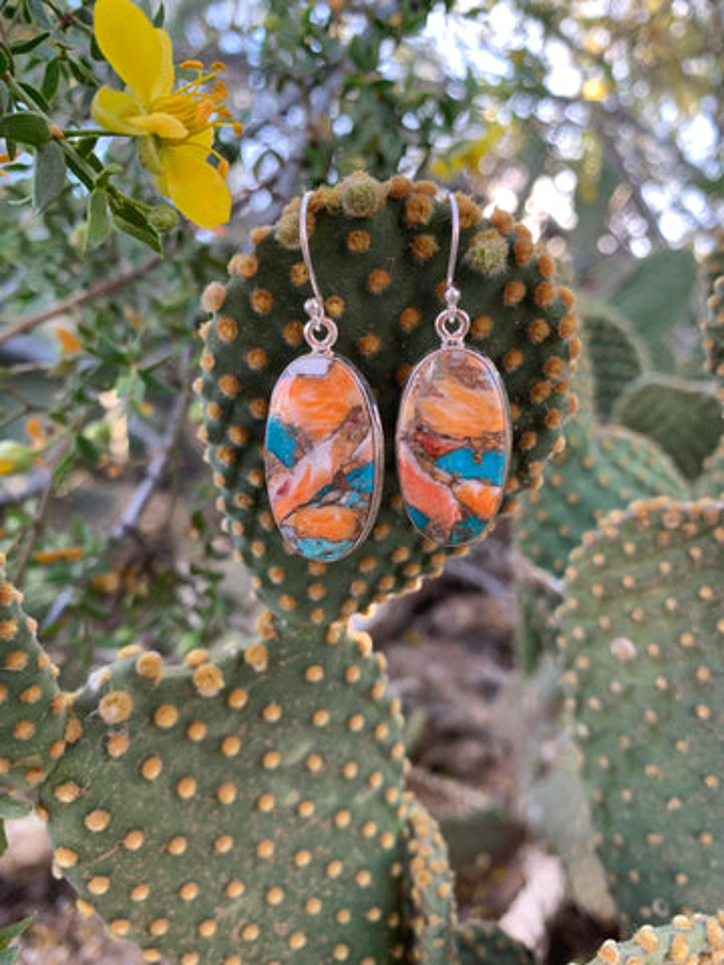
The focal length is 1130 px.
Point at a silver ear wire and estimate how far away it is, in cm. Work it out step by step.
Pixel: (314, 304)
Edge pixels: (302, 198), (322, 350)
Apparent size = √((322 - 302)² + (350 - 198)²) = 153 px
Actual size ≈ 2.0 cm
Depth = focal length × actual size / apparent size = 1130 × 2.0 / 153 = 14.8 cm
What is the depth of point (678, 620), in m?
0.20
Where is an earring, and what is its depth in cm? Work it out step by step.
Pixel: (324, 439)
Edge pixels: (308, 194), (328, 559)
Apparent size = √((328 - 308)² + (559 - 194)²) = 366 px
Actual size ≈ 4.7 cm
Depth = focal length × actual size / apparent size = 1130 × 4.7 / 366 = 14.5 cm
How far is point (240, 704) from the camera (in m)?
0.17
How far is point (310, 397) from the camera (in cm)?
14.2
